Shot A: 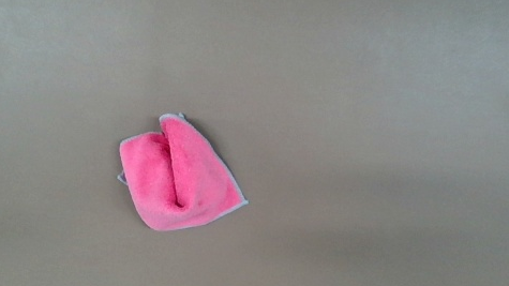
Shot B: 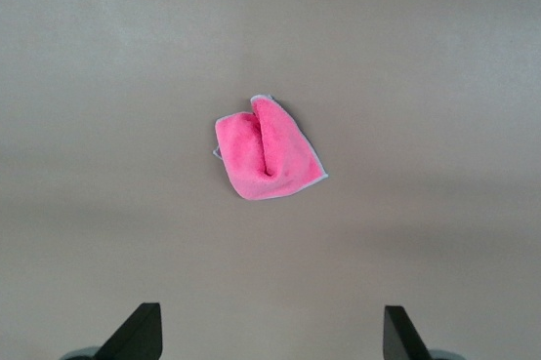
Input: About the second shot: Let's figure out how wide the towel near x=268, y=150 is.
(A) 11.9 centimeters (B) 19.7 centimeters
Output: (A) 11.9 centimeters
